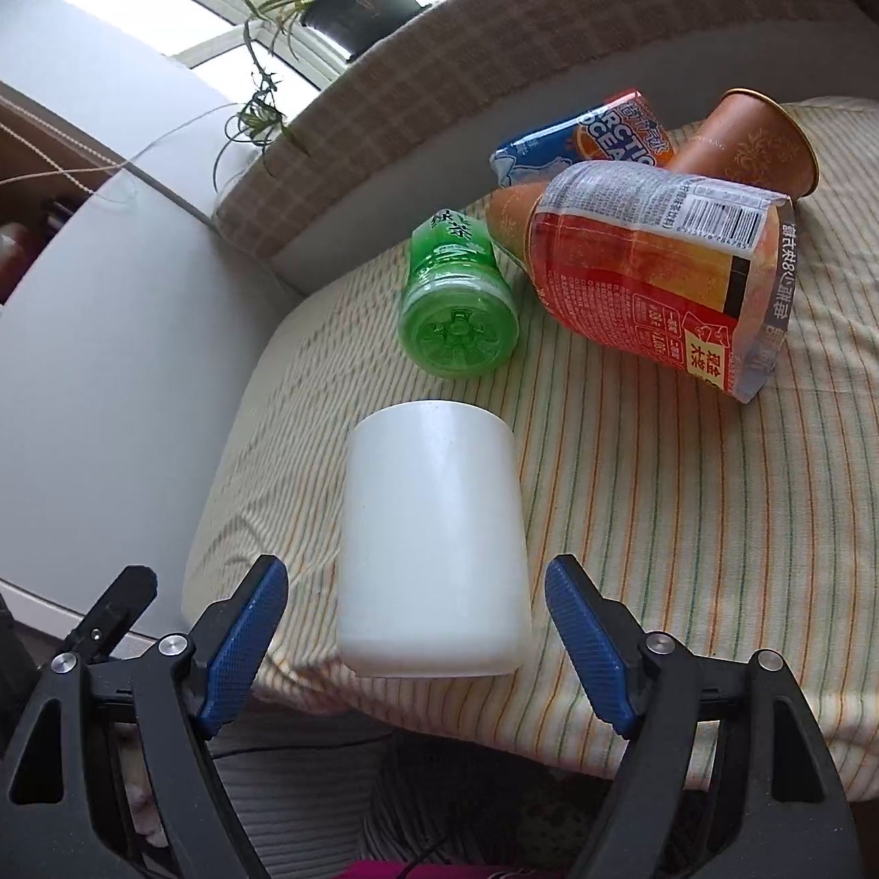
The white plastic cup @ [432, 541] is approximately 7 cm in width.
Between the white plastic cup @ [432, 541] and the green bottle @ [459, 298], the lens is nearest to the white plastic cup.
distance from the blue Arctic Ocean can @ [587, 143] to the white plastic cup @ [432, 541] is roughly 25 cm
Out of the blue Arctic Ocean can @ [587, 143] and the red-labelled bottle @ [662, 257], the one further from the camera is the blue Arctic Ocean can.
